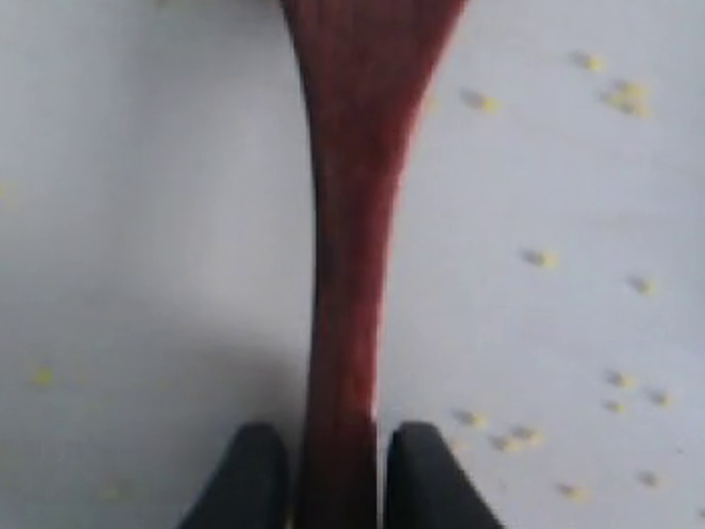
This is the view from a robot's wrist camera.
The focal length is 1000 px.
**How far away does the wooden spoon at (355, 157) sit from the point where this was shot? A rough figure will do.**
around 10 cm

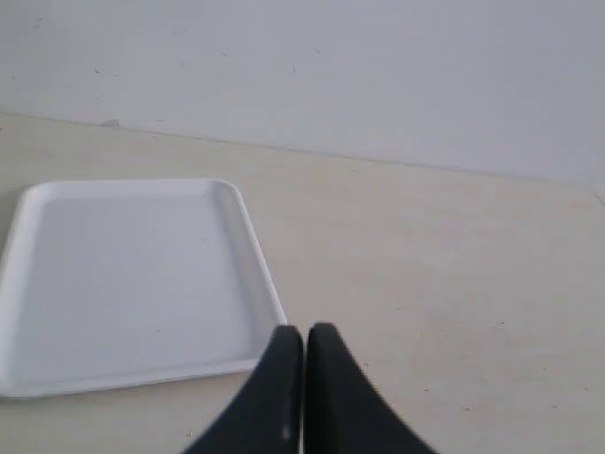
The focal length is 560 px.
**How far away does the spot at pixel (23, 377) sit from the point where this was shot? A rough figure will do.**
around 35 cm

